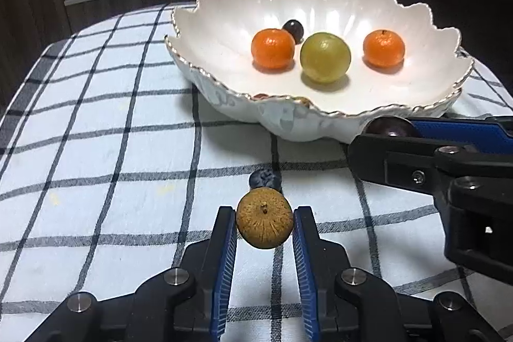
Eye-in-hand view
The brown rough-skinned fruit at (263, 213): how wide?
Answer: 20 mm.
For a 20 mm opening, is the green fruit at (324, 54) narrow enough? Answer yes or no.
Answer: No.
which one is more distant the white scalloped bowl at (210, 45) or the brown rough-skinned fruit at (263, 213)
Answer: The white scalloped bowl.
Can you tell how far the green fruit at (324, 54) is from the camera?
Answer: 276 mm.
